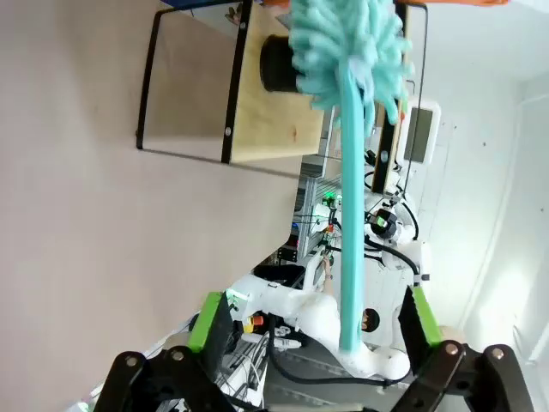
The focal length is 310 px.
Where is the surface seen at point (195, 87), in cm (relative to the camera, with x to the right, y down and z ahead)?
(-14.0, -21.3, 50.3)

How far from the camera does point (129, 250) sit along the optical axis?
1.471 feet

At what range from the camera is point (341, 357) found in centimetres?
96.2

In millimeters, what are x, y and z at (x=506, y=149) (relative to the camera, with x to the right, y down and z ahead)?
(2481, -650, 2649)

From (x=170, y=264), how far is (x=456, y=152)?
3.305 metres

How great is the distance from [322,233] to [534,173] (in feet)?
6.914

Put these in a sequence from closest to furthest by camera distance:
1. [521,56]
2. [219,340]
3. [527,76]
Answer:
[219,340], [521,56], [527,76]

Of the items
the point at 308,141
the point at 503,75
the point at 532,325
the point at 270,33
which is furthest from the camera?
the point at 503,75

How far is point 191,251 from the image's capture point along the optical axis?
61.5 centimetres

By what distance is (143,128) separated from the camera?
41.9 centimetres

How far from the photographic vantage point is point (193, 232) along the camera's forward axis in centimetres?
60.4

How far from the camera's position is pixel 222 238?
722 mm

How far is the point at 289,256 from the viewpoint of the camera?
227.1 cm

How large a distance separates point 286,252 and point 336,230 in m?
0.793

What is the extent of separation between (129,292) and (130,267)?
0.145 ft

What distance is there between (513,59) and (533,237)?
5.393ft

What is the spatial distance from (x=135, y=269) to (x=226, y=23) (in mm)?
483

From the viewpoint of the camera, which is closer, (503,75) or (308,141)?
(308,141)

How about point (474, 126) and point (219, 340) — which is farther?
point (474, 126)

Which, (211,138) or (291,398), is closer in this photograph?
(211,138)

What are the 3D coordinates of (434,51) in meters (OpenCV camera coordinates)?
(1.704, -1.694, 2.729)

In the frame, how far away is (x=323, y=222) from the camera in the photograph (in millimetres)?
2218

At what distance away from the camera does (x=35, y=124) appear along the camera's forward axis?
257mm
